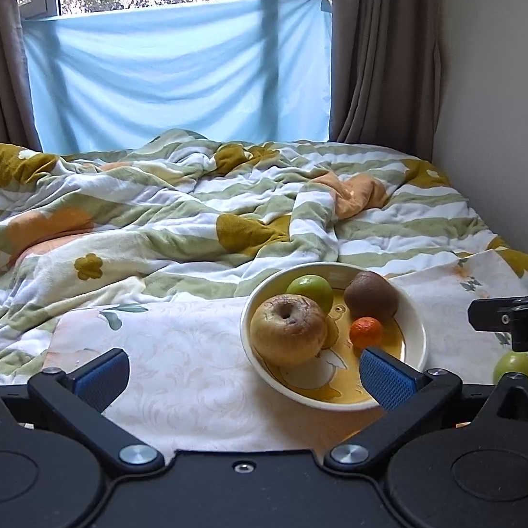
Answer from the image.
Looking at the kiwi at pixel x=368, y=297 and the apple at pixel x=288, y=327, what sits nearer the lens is the apple.
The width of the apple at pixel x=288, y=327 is 0.073 meters.
